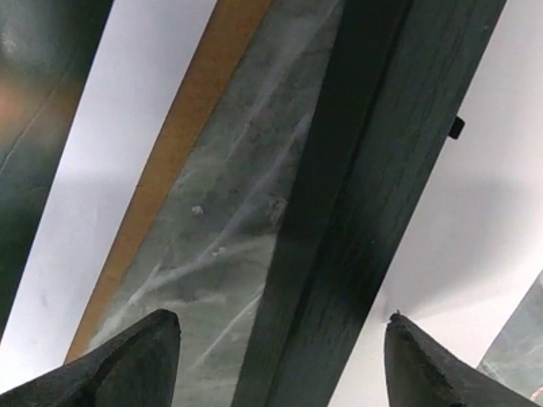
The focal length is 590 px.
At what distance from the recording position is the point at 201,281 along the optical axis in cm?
15.7

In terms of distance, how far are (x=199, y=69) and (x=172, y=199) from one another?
0.033 metres

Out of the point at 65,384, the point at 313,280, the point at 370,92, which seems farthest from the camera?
the point at 313,280

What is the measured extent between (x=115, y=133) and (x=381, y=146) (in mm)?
56

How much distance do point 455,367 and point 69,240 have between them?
0.300 ft

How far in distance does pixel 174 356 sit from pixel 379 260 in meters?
0.055

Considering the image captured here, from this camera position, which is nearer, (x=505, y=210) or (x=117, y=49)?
(x=117, y=49)

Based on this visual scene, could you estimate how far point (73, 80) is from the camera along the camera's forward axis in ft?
0.388

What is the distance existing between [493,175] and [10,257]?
116 millimetres

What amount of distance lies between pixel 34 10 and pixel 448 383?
97 mm

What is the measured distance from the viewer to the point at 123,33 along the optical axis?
115 mm

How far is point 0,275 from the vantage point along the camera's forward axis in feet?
0.464

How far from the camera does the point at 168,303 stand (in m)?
0.159

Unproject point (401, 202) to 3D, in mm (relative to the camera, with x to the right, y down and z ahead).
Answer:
(29, 0, 127)

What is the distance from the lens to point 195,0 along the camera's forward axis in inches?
4.50

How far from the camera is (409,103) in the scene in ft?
0.378

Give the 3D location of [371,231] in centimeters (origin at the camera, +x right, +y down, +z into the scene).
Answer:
(2.3, 0.7, 13.1)

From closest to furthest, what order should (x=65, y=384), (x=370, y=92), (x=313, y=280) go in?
(x=65, y=384), (x=370, y=92), (x=313, y=280)

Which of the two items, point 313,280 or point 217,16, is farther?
point 313,280

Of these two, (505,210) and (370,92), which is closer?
(370,92)

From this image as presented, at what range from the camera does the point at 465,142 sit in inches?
5.26

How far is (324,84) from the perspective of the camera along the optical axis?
12.9 cm

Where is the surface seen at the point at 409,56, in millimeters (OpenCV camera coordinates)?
(26, -27, 111)
